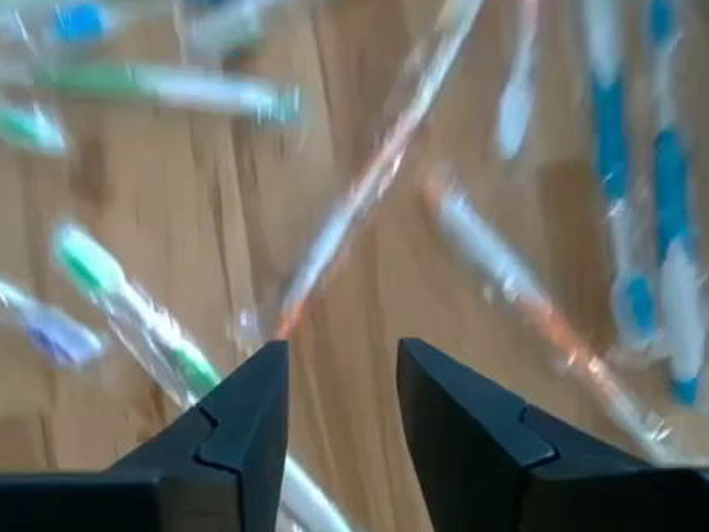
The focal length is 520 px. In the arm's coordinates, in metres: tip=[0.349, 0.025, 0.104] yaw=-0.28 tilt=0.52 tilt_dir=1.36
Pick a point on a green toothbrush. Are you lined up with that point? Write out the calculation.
Green toothbrush: at (21, 124)
Spot straight below the gripper: (337, 353)
Error right in the image ≈ -0.136 m
Error up in the image ≈ 0.097 m
Image right, in the arm's axes = (cos(yaw), sin(yaw)) = (cos(-0.28), sin(-0.28)) = (0.961, -0.276)
Image up, in the arm's axes = (-sin(yaw), cos(yaw)) = (0.276, 0.961)
Move = error right · image right + error up · image up = -0.136 · (0.961, -0.276) + 0.097 · (0.276, 0.961) = (-0.104, 0.131) m
Target = tip + move = (0.349, 0.025) + (-0.104, 0.131) = (0.245, 0.156) m
Length of the move = √((-0.104)² + 0.131²) = 0.167 m
Lined up (within 0.02 m)? 0.167 ≥ 0.02, so no
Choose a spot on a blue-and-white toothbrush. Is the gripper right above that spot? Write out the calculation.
Blue-and-white toothbrush: at (679, 262)
Spot straight below the gripper: (337, 353)
Error right in the image ≈ 0.144 m
Error up in the image ≈ 0.037 m
Image right, in the arm's axes = (cos(yaw), sin(yaw)) = (cos(-0.28), sin(-0.28)) = (0.961, -0.276)
Image up, in the arm's axes = (-sin(yaw), cos(yaw)) = (0.276, 0.961)
Move = error right · image right + error up · image up = 0.144 · (0.961, -0.276) + 0.037 · (0.276, 0.961) = (0.149, -0.004) m
Target = tip + move = (0.349, 0.025) + (0.149, -0.004) = (0.498, 0.021) m
Length of the move = √(0.149² + (-0.004)²) = 0.149 m
Lined up (within 0.02 m)? 0.149 ≥ 0.02, so no
